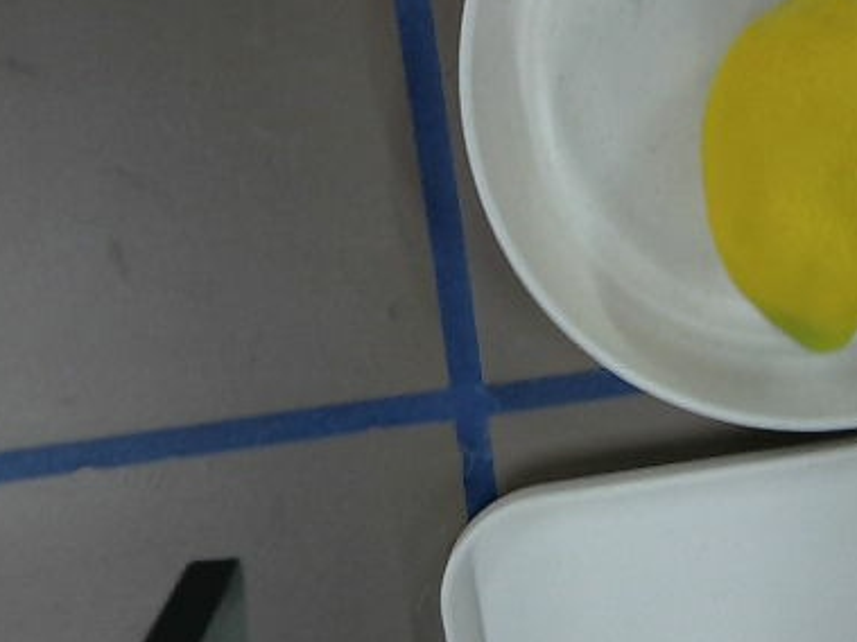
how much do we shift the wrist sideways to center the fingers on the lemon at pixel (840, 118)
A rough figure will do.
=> I'd say 68 millimetres to the right.
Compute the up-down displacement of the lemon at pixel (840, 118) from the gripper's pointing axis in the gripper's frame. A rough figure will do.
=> Nudge it 67 millimetres up.
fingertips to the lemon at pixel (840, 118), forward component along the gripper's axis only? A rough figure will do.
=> About 83 millimetres.
